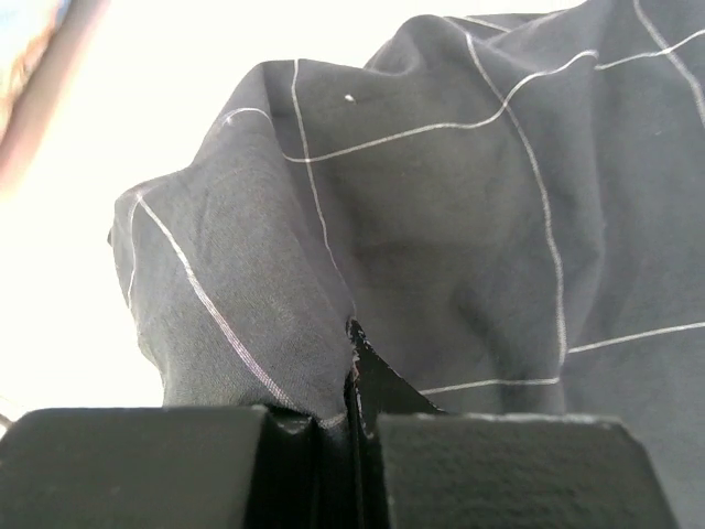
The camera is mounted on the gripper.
[request] what is distance of point 162,115 to the camera
(in millimeters)
[reply] Around 297 millimetres.
[request] what is distance of point 483,277 to the camera
(in millimeters)
[reply] Around 195 millimetres.
[request] what is distance of point 58,104 to the camera
(in millimeters)
[reply] Around 320 millimetres.
